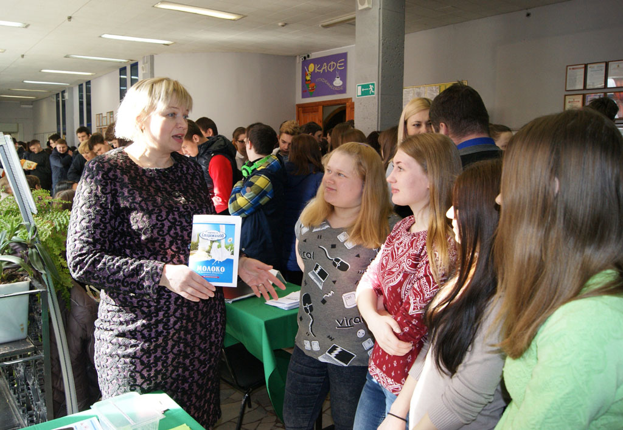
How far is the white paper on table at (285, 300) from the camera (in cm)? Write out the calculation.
Opposite edges: (265, 303), (300, 291)
Real size ~ 18.8 cm
Apparent size = sqrt((300 - 265)**2 + (303 - 291)**2) = 37 px
Focal length ~ 460 px
Distance = focal length * real size / apparent size = 460 * 18.8 / 37 = 233.7 cm
